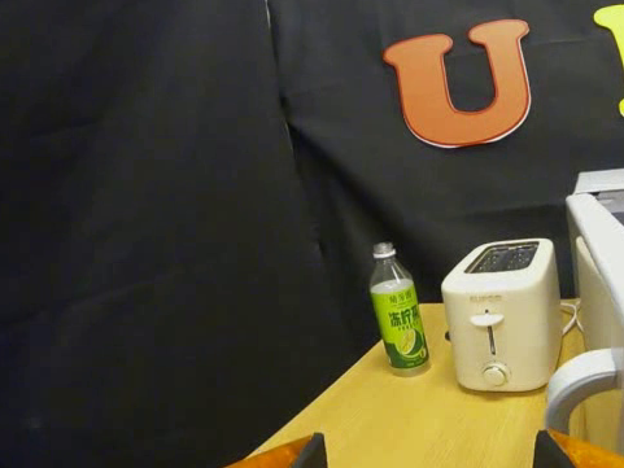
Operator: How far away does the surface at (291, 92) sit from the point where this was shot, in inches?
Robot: 35.8 in
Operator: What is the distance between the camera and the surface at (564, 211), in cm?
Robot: 65.3 cm
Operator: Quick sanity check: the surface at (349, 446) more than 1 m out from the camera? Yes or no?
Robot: no
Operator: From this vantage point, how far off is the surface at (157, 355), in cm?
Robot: 77.6 cm
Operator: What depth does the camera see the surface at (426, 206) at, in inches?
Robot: 31.4 in
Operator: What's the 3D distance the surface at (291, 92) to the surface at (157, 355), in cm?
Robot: 69.5 cm
